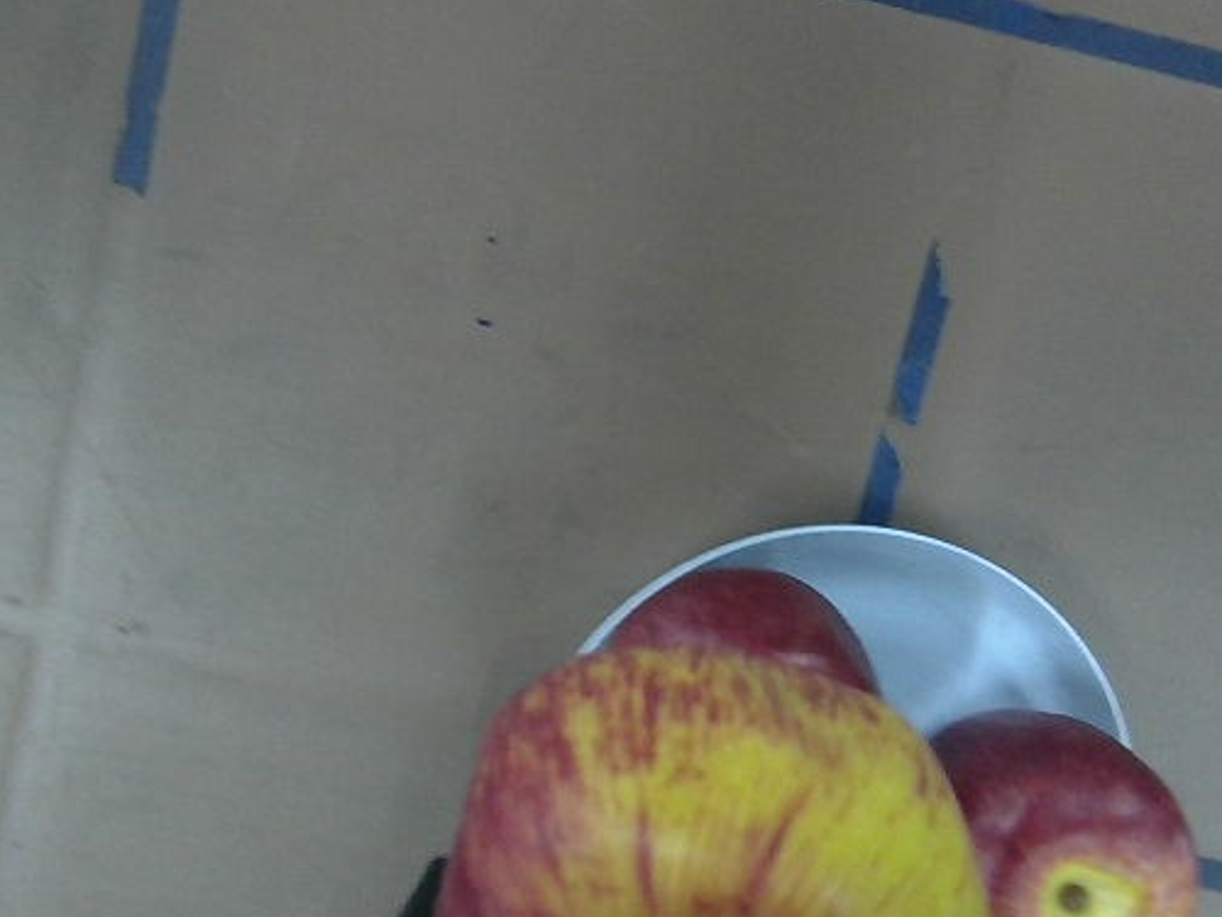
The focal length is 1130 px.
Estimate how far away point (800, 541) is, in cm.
32.4
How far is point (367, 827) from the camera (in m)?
0.354
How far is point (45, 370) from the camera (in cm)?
33.2
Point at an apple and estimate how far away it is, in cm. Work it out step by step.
Position in the image: (712, 876)
Edges: (448, 865), (976, 865)
Apparent span = 976 - 448 = 528 px
Actual span: about 6.0 cm
Distance = focal length * actual span / apparent span = 1130 * 6.0 / 528 = 12.8 cm
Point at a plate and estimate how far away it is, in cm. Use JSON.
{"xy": [961, 641], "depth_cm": 34.5}
